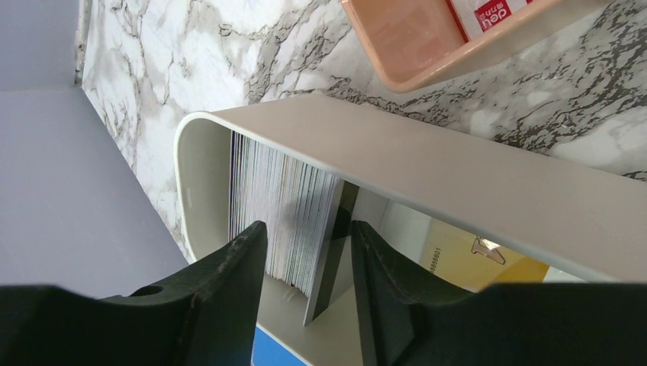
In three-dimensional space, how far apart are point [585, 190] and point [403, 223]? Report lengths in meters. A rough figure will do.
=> Estimated: 0.08 meters.
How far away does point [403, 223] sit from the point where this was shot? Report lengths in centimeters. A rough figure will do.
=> 17 centimeters.
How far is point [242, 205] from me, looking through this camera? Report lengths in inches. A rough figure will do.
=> 6 inches from the camera.
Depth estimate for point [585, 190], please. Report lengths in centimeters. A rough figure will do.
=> The depth is 10 centimeters.
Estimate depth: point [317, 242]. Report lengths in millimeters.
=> It's about 143 millimeters away.
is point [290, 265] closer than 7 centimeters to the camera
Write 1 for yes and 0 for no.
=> 0
